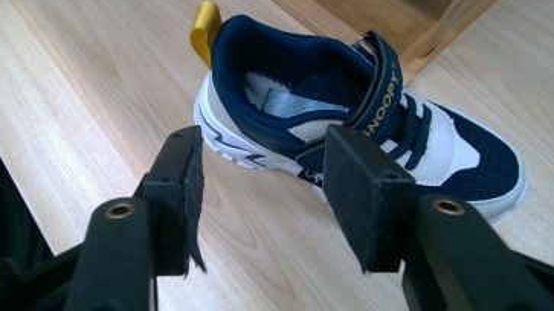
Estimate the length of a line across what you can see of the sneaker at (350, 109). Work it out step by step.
True size ≈ 19.0 cm
Endpoints: (204, 81), (500, 139)
Apparent size = sqrt((500 - 204)^2 + (139 - 81)^2) = 302 px
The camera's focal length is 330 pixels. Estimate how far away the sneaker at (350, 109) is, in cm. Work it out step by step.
Distance from the camera = focal length * true size / apparent size = 330 * 19.0 / 302 = 20.8 cm
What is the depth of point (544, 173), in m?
0.233
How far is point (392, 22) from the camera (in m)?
0.286
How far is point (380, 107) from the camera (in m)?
0.167
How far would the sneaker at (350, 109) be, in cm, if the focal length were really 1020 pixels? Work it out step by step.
Distance from the camera = focal length * true size / apparent size = 1020 * 19.0 / 302 = 64.2 cm
